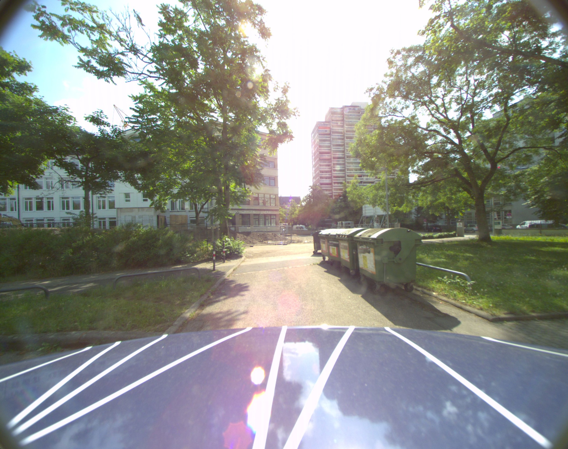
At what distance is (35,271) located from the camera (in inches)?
297

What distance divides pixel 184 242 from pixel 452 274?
941 cm

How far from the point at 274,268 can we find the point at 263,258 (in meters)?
3.12

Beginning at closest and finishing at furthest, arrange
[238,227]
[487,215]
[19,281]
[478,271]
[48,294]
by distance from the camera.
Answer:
[48,294], [478,271], [19,281], [238,227], [487,215]

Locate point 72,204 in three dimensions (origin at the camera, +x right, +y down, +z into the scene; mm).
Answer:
(-41871, -4402, 39244)

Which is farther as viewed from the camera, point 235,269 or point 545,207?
point 545,207

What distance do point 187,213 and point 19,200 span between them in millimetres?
31462

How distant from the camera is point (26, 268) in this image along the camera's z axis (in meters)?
7.03

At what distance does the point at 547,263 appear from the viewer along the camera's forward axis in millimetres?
6859

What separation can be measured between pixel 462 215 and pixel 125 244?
56.3 meters

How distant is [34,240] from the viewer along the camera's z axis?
7548mm

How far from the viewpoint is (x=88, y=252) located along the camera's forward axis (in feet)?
26.1

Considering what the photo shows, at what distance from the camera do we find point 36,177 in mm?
8762

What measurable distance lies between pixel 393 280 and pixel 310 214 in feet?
151

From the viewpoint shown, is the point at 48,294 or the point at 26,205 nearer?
the point at 48,294

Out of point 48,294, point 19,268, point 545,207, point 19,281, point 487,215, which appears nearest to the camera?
point 48,294

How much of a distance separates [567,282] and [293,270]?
293 inches

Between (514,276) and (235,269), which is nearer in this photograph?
(514,276)

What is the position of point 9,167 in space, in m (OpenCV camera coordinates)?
(-10.32, -2.20, 7.46)

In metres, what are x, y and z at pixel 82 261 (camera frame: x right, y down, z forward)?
(-7.64, 1.32, 7.54)

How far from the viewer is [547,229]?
18127 millimetres

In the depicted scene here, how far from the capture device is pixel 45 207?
38.9m

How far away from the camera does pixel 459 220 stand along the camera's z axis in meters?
48.0
